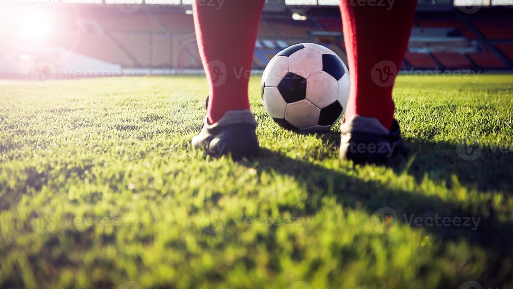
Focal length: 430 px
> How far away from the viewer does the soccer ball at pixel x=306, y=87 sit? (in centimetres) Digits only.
95.3
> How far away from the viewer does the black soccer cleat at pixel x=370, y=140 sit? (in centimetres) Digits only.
82.3
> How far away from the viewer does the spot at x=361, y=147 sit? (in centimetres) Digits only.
82.1
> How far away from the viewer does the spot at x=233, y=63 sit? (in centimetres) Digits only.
84.2
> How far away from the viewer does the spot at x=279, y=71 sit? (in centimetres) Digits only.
97.6
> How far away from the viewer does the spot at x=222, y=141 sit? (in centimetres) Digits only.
83.8
